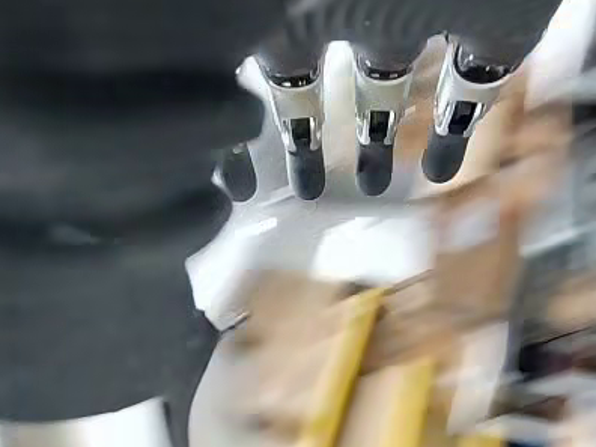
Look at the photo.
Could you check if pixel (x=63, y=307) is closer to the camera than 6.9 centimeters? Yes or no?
no

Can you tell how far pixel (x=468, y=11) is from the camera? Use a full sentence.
Seen from the camera, pixel (x=468, y=11) lies at a depth of 6.7 centimeters.

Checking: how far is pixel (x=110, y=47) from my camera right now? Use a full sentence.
Pixel (x=110, y=47) is at a depth of 5.3 centimeters.

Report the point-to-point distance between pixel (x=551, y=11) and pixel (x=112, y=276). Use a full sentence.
A straight line from pixel (x=551, y=11) to pixel (x=112, y=276) would be 11.7 centimeters long.

